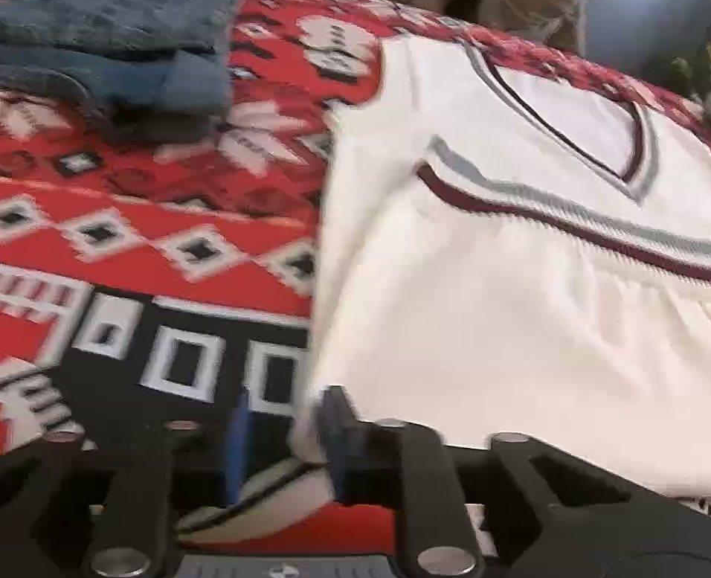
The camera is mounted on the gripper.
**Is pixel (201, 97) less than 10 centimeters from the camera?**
No

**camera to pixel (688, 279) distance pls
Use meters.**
Estimated at 0.292 meters.

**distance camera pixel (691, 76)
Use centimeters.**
140.2 centimeters, roughly.

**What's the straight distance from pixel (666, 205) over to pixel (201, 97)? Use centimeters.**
Around 32.5 centimeters.

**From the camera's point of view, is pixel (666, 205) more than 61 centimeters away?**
No

